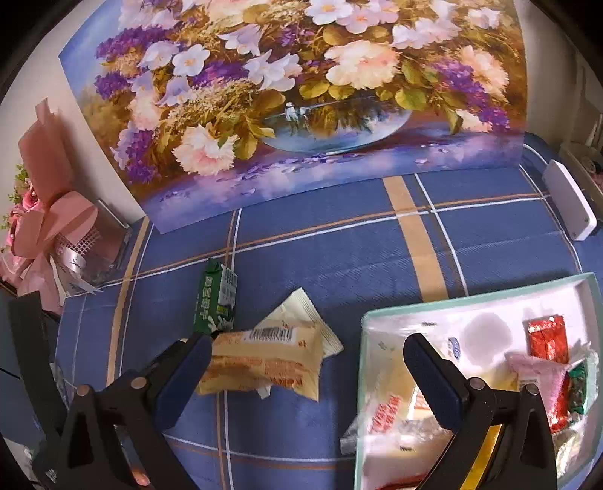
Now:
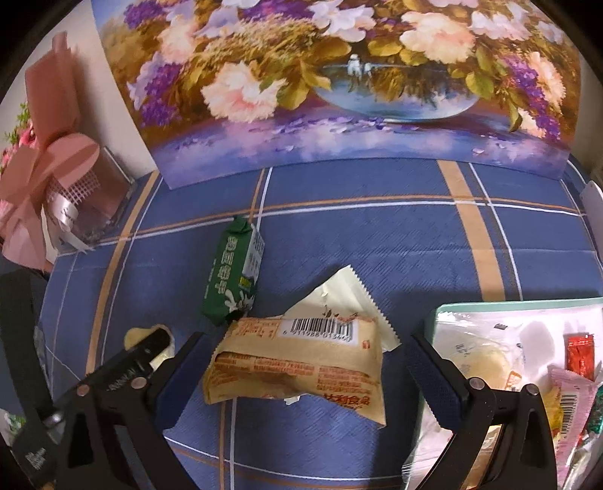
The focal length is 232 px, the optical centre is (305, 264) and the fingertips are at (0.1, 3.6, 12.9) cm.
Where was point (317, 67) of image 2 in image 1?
[260, 120]
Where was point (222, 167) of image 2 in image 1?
[201, 212]
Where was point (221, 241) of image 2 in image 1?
[201, 279]
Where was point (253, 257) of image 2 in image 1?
[226, 289]
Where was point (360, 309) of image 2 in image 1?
[309, 320]
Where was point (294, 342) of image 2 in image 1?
[251, 345]
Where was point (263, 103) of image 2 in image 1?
[223, 157]
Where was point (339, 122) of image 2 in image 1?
[288, 163]
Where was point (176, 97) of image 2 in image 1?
[154, 159]
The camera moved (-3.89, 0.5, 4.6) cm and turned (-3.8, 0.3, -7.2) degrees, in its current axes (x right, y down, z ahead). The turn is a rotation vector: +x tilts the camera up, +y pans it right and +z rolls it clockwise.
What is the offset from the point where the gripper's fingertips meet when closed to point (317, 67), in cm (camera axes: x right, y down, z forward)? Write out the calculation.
Match in image 1: (260, 120)
Lens distortion: too large to triangulate
Depth by eye ≈ 15.2 cm
Right of the camera ≈ 1.1 cm
Down from the camera ≈ -17.8 cm
Offset = (right, down, depth) − fingertips = (1.1, -17.8, 15.2) − (0.1, 3.6, 12.9) = (1.0, -21.4, 2.3) cm
If I closed now, would that point be between the fingertips? no
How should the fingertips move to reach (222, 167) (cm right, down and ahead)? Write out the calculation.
Match in image 1: (201, 212)
Lens distortion: too large to triangulate
Depth by eye ≈ 25.0 cm
Right of the camera ≈ -10.0 cm
Down from the camera ≈ -11.7 cm
Offset = (right, down, depth) − fingertips = (-10.0, -11.7, 25.0) − (0.1, 3.6, 12.9) = (-10.1, -15.3, 12.1) cm
If I closed now, would that point be between the fingertips? no
